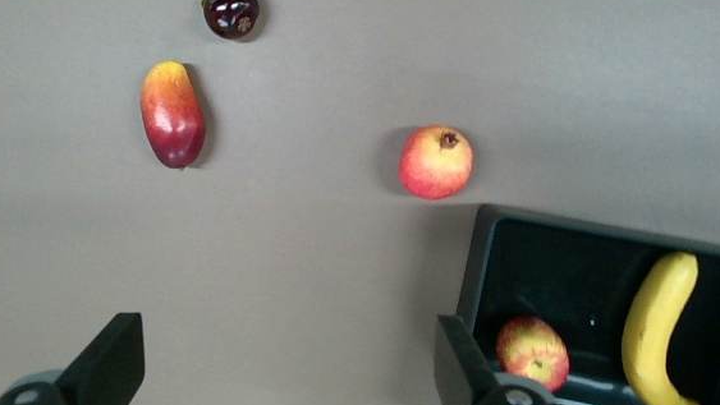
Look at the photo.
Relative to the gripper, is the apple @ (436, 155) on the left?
No

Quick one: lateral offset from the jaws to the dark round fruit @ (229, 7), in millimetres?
Left: 87 mm

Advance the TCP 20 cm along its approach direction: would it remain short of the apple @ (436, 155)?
Yes

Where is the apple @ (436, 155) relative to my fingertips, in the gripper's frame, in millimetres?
Right: 126 mm; up: 31 mm; forward: 336 mm

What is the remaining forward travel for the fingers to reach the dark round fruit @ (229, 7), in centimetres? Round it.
38 cm

